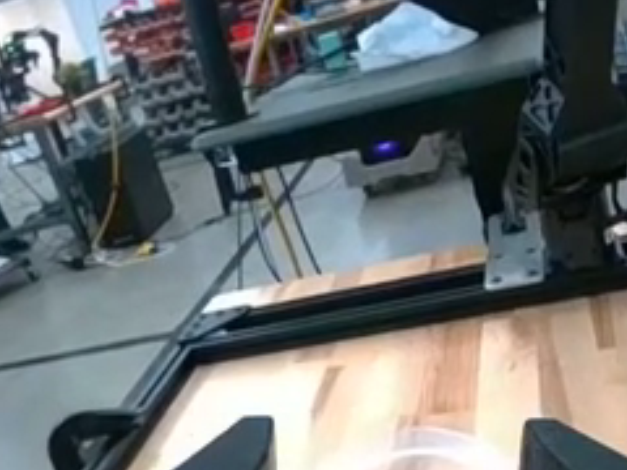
Which one is deeper in the image, the spot at pixel x=103, y=202 or the spot at pixel x=346, y=400?
the spot at pixel x=103, y=202
How far apart, point to point, are the spot at pixel x=16, y=58 and the spot at pixel x=346, y=400? Answer in centimeters.
432.2 centimeters
Which one is more distant from the lens: the spot at pixel x=510, y=249 or the spot at pixel x=16, y=58?
the spot at pixel x=16, y=58
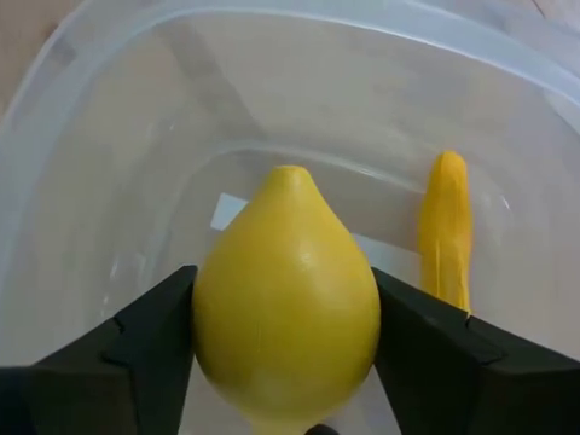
Which one is deeper in the image, the yellow lemon at x=286, y=296 or the spot at pixel x=322, y=64?
the spot at pixel x=322, y=64
How far apart, point to point, are the spot at pixel x=499, y=110 and the spot at pixel x=326, y=68? Answer in centimeters.
6.3 centimeters
Which one is more distant from the lens: the spot at pixel x=132, y=338 or the spot at pixel x=485, y=42?
the spot at pixel x=485, y=42
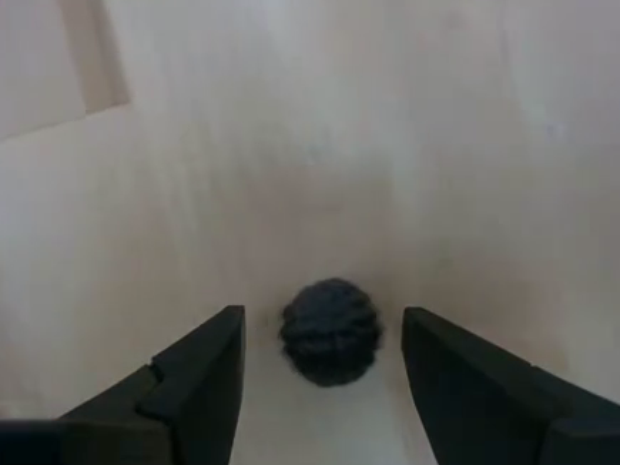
How far apart, point to point, are the spot at pixel x=376, y=264 and the spot at pixel x=261, y=388? Answer in centimeters.
4.2 centimeters
